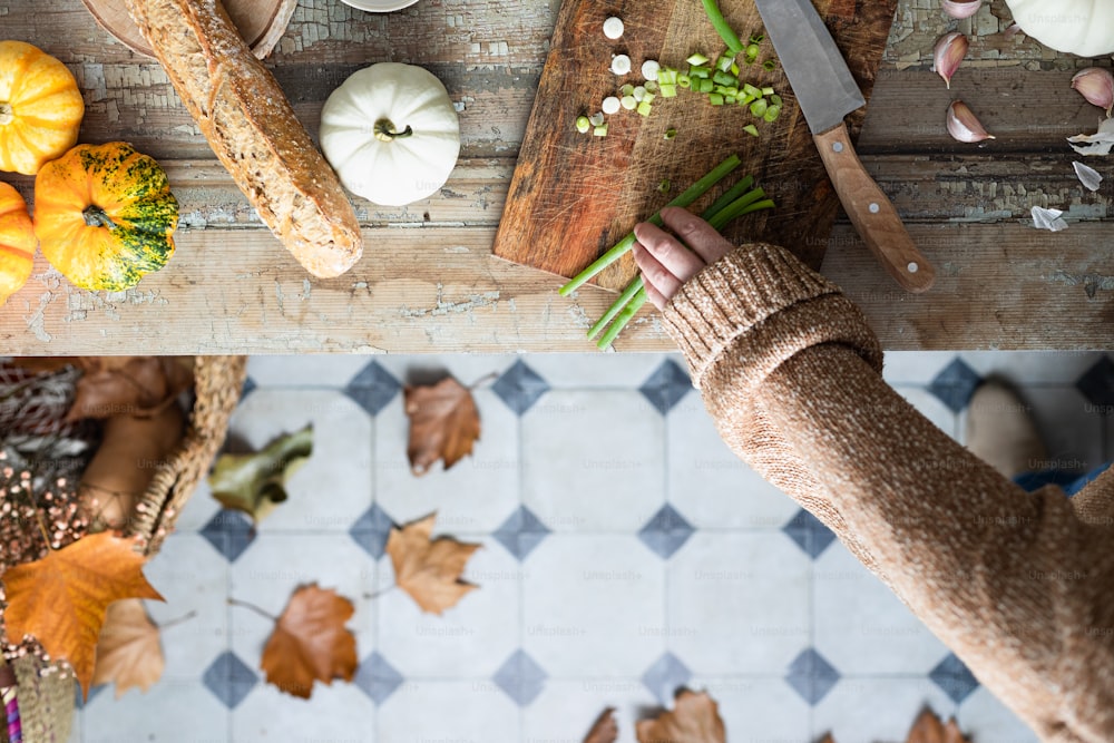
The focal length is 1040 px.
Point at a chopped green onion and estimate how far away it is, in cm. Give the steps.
Location: (654, 220)
Edge pixels: (560, 293), (736, 157)
Size in pixels = sqrt((736 - 560)**2 + (293 - 157)**2) = 222 px
True size ~ 15.2 cm
Depth = focal length * true size / size in pixels = 1040 * 15.2 / 222 = 71.2 cm
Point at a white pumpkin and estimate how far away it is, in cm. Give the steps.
Location: (391, 134)
Edge pixels: (362, 69), (420, 199)
Size in pixels = sqrt((420 - 362)**2 + (199 - 69)**2) = 142 px
True size ~ 9.4 cm
Depth = focal length * true size / size in pixels = 1040 * 9.4 / 142 = 68.8 cm
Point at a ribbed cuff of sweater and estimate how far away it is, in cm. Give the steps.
Location: (761, 305)
Edge pixels: (665, 310), (861, 314)
Size in pixels = sqrt((861 - 665)**2 + (314 - 310)**2) = 196 px
True size ~ 12.5 cm
Depth = focal length * true size / size in pixels = 1040 * 12.5 / 196 = 66.3 cm
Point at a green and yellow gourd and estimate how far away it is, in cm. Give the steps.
Location: (105, 215)
Edge pixels: (66, 153), (143, 275)
Size in pixels = sqrt((143 - 66)**2 + (275 - 153)**2) = 144 px
True size ~ 9.5 cm
Depth = focal length * true size / size in pixels = 1040 * 9.5 / 144 = 68.6 cm
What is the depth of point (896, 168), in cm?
73.9
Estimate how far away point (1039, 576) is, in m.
0.543
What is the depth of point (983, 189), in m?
0.738
